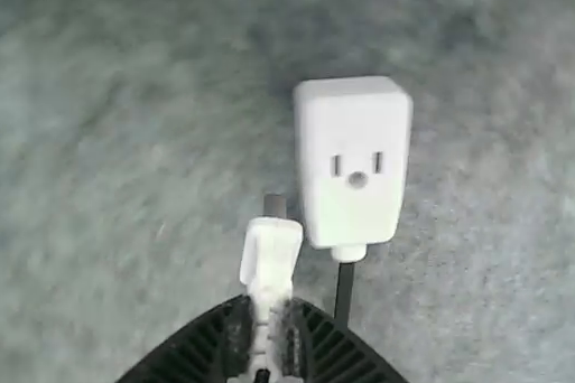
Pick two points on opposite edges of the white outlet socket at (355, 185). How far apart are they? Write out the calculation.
Real size ≈ 5.2 cm
Edges: (352, 78), (357, 247)
Size in pixels = √((357 − 352)² + (247 − 78)²) = 169 px
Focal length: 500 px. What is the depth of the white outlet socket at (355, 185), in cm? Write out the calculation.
Depth = focal length × real size / size in pixels = 500 × 5.2 / 169 = 15.4 cm
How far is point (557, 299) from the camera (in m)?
0.223
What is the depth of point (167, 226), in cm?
16.8
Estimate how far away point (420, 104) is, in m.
0.170
